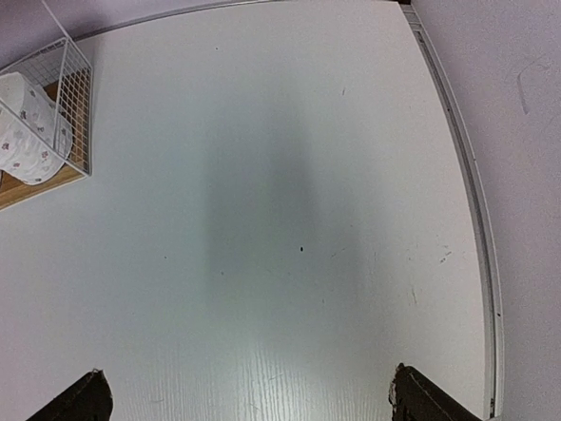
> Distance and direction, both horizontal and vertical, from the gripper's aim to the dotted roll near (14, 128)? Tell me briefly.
Adjust 251 mm left and 61 mm up.
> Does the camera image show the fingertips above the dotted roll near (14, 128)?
No.
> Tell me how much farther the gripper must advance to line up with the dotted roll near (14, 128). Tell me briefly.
Close to 241 mm.
